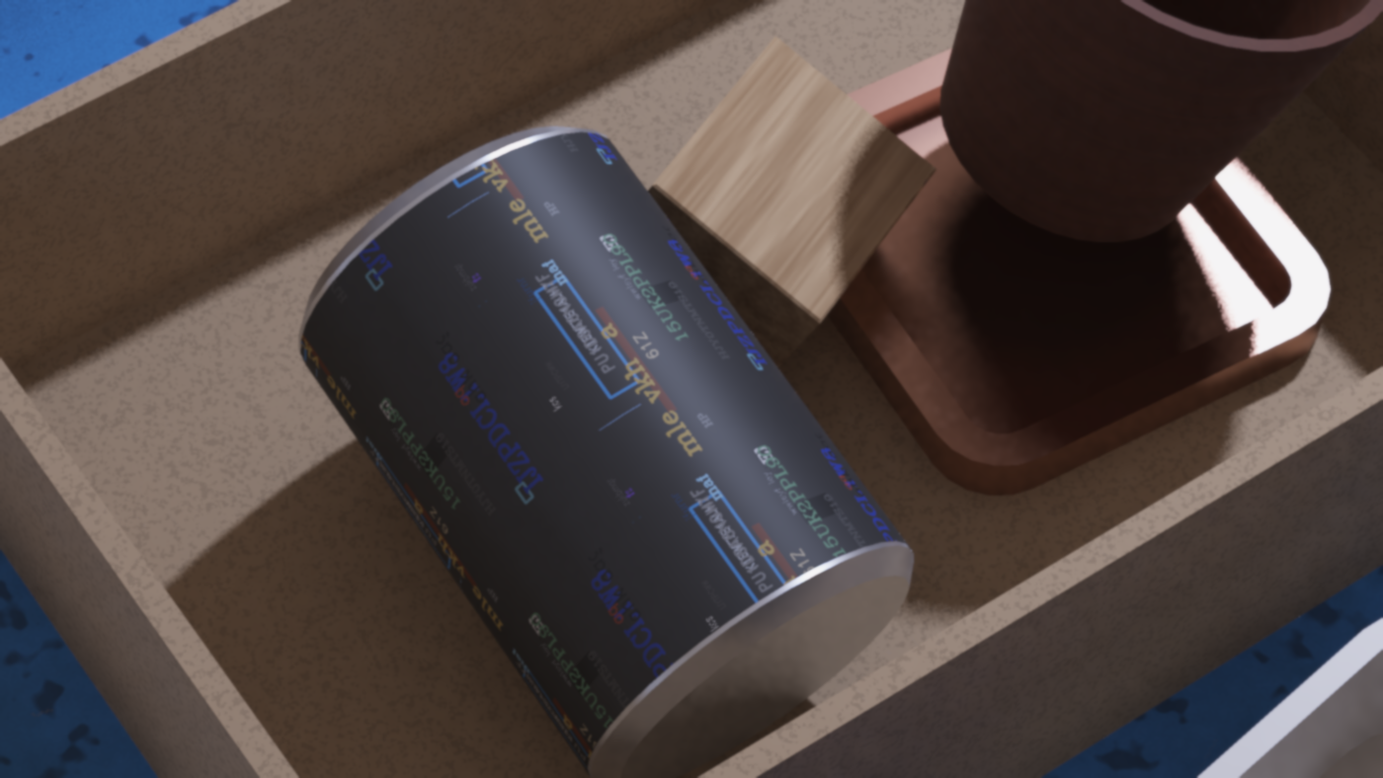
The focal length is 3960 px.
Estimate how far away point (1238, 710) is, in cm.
78.8
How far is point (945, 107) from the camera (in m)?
0.821
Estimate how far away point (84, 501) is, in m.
0.721
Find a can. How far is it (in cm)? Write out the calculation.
Position in the image: (602, 453)
Edges: (443, 563), (754, 336)
Size in pixels = sqrt((754 - 443)^2 + (563 - 336)^2) = 385 px
Real size: about 7.3 cm
Depth = focal length * real size / size in pixels = 3960 * 7.3 / 385 = 75.1 cm
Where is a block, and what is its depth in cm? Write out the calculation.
Position in the image: (787, 194)
Edges: (694, 133), (859, 270)
Size in pixels = sqrt((859 - 694)^2 + (270 - 133)^2) = 214 px
Real size: about 4.3 cm
Depth = focal length * real size / size in pixels = 3960 * 4.3 / 214 = 79.6 cm
